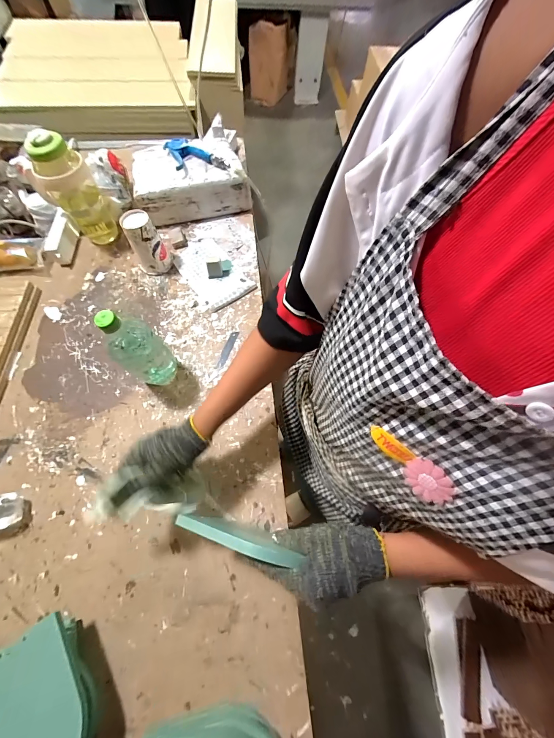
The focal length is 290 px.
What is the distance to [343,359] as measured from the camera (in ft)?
0.862

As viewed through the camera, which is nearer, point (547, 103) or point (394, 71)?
point (547, 103)

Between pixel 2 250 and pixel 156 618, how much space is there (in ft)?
2.945

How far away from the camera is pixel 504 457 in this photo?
18.6 cm

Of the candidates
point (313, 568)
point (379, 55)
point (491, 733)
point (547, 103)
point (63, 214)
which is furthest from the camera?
point (379, 55)

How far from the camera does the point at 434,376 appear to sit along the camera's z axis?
0.603 feet

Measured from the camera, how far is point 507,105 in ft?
0.472

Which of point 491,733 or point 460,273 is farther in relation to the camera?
point 491,733

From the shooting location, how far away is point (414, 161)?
0.175 metres

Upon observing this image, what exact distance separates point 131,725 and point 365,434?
1.744 ft

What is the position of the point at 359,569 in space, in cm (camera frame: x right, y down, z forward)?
(9.0, 22.0, 31.3)

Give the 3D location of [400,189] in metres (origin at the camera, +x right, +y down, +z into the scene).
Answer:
(0.081, -0.118, 0.187)

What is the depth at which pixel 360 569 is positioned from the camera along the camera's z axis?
0.313m

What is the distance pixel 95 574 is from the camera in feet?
1.544

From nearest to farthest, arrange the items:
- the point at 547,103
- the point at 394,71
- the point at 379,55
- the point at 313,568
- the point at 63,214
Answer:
the point at 547,103
the point at 394,71
the point at 313,568
the point at 63,214
the point at 379,55

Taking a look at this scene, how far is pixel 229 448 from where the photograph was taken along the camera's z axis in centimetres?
54.4

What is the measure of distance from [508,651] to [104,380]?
145.6 cm

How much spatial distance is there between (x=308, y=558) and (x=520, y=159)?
1.258 ft

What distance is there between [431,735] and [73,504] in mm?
1509

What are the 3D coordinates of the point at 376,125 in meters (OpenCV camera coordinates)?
(0.065, -0.160, 0.188)

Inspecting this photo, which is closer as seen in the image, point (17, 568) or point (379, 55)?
point (17, 568)

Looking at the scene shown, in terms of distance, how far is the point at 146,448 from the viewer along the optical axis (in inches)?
15.59

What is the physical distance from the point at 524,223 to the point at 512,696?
1.381 meters
